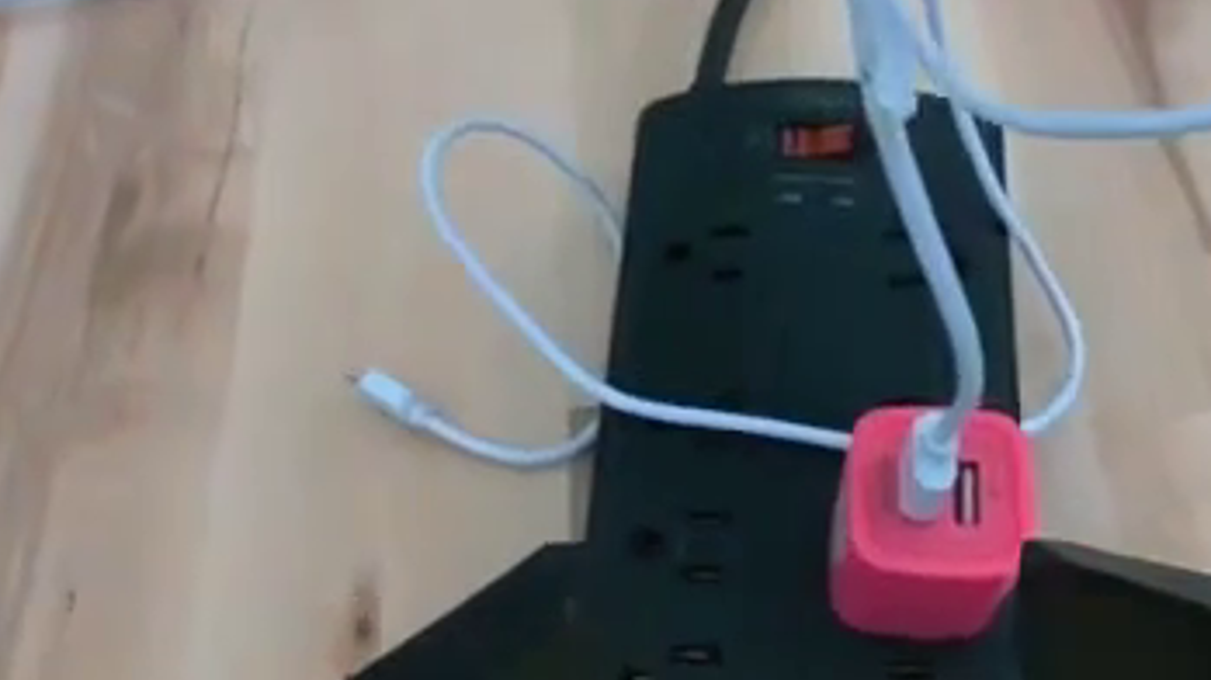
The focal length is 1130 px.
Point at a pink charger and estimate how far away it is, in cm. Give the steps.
Position in the image: (921, 567)
Endpoints: (837, 513), (1030, 533)
Size in pixels = √((1030 - 837)² + (533 - 513)²) = 194 px
Real size ≈ 3.5 cm
Depth = focal length · real size / size in pixels = 1130 · 3.5 / 194 = 20.4 cm
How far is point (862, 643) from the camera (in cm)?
22.6
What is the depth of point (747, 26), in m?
0.352
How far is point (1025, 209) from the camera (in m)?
0.315
